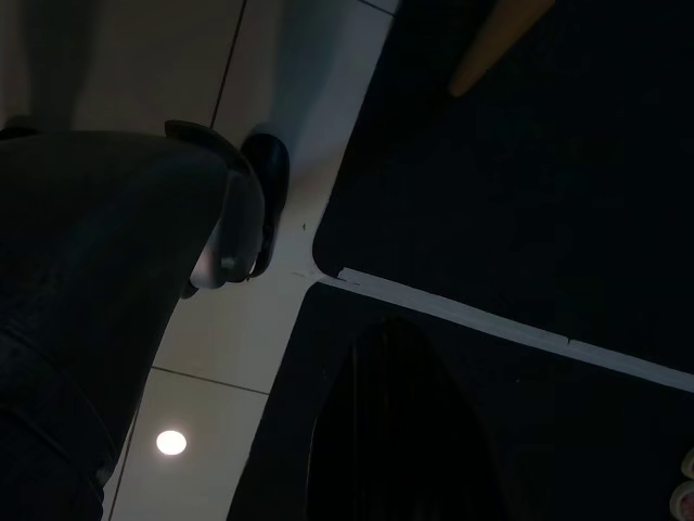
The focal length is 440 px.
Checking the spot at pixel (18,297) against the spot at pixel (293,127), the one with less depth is the spot at pixel (18,297).
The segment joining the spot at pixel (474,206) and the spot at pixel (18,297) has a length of 60.8cm.
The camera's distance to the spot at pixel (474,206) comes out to 64.5cm.
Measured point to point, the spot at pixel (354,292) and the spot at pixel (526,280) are 27.7cm apart.
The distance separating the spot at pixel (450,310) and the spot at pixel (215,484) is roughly 48.9cm.
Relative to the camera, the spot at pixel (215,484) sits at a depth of 73.0cm.
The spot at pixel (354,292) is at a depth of 66.1cm.
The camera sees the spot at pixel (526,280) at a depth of 69.1cm.
